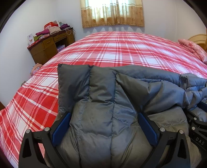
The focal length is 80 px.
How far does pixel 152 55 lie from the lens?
273mm

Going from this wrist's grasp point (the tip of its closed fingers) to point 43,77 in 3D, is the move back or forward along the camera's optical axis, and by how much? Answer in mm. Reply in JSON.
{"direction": "forward", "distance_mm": 98}

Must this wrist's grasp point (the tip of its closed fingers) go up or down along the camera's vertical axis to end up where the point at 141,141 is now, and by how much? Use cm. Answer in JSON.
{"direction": "down", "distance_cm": 2.2}

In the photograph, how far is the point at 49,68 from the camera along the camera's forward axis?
0.271m

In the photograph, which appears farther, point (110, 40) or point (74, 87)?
point (110, 40)

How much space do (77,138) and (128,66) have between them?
115mm

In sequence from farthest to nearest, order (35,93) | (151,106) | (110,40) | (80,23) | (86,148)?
(80,23), (110,40), (35,93), (151,106), (86,148)

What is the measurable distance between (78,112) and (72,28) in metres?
2.425

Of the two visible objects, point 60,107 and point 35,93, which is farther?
point 35,93

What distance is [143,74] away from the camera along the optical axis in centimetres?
10.1

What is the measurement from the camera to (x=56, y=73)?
0.761 feet

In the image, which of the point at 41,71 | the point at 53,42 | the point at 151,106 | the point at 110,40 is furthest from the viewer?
the point at 53,42

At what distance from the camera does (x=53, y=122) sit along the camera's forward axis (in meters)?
0.121

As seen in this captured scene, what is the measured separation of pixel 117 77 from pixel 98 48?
316mm

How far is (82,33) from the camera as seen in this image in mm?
1734

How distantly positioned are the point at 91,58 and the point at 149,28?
2062 millimetres

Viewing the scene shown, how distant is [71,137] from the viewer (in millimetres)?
73

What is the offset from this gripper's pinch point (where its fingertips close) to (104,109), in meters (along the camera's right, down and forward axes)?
(0.001, -0.012, -0.044)

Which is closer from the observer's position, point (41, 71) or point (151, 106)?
point (151, 106)

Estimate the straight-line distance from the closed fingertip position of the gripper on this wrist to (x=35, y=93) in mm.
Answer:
214

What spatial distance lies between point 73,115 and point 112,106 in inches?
1.90

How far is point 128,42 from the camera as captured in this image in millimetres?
413

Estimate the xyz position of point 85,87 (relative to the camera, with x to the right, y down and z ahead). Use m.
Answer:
(-0.023, -0.001, 0.098)

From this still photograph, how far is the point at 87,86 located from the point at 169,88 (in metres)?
0.113

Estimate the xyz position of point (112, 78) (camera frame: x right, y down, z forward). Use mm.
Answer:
(10, -13, 99)

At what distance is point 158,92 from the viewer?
3.40 inches

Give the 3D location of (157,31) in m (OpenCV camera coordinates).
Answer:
(1.327, -1.453, 1.253)
